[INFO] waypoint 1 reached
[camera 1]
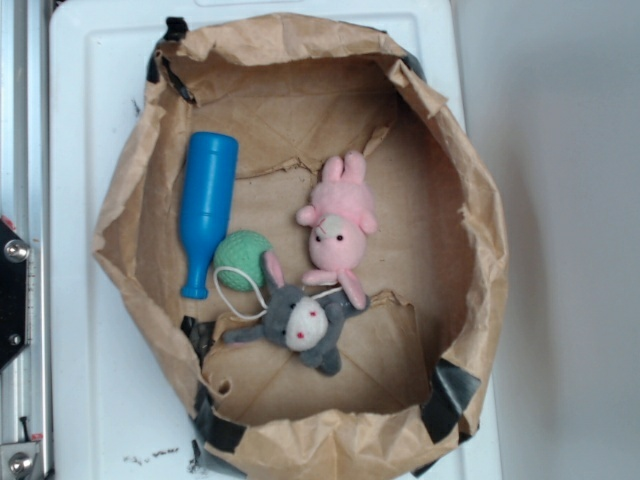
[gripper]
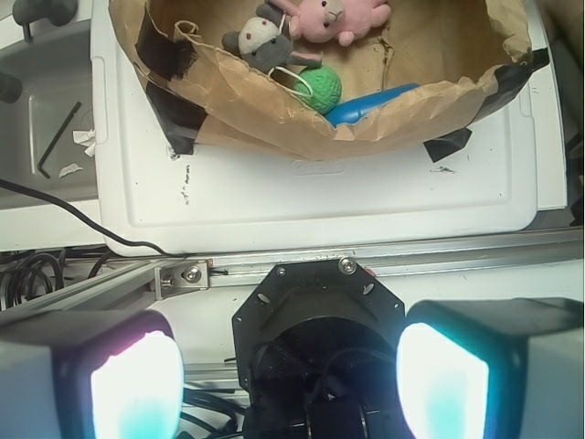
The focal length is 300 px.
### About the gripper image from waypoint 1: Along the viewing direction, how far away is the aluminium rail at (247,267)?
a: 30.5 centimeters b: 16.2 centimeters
a

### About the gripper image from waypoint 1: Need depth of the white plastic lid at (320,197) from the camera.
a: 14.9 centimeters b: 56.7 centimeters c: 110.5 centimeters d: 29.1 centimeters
d

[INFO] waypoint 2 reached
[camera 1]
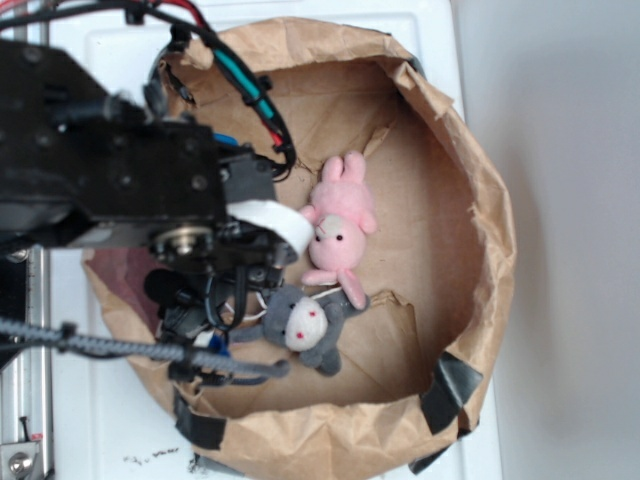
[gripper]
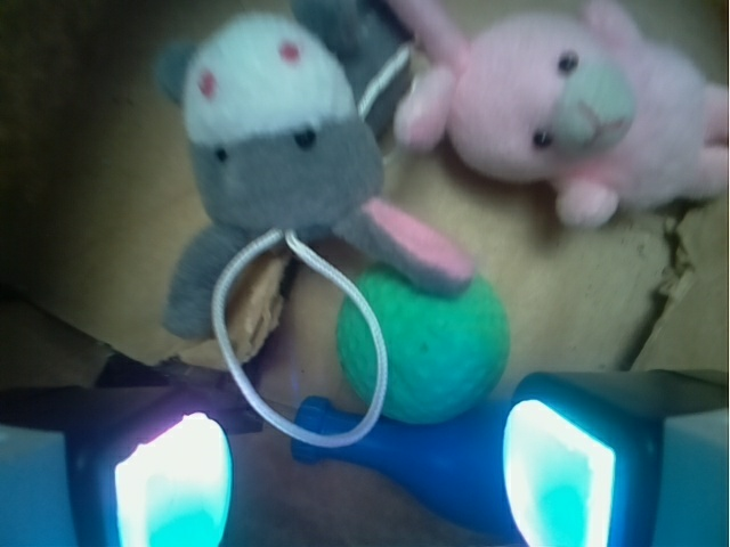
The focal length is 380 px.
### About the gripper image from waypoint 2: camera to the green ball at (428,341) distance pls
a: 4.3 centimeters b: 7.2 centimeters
b

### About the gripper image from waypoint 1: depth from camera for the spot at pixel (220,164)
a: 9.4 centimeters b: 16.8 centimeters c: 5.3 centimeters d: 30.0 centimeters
d

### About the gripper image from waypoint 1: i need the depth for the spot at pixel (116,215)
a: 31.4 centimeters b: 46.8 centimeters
a

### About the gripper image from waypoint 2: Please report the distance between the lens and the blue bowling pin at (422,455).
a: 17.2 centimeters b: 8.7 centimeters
b

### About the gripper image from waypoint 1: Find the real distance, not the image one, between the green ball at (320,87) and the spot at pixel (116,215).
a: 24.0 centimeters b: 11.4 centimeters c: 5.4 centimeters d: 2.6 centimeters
a

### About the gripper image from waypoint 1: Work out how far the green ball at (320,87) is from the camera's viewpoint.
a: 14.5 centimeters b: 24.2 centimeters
b

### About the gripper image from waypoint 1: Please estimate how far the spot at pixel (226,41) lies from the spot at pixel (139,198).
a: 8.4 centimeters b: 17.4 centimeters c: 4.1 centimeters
b

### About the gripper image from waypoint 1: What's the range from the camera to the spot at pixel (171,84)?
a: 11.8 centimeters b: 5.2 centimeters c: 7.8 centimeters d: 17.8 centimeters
d

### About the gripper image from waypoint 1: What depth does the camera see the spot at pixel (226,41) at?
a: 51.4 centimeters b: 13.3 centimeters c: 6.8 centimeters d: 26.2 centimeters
d

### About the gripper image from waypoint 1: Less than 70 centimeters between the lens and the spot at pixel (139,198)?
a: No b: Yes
b

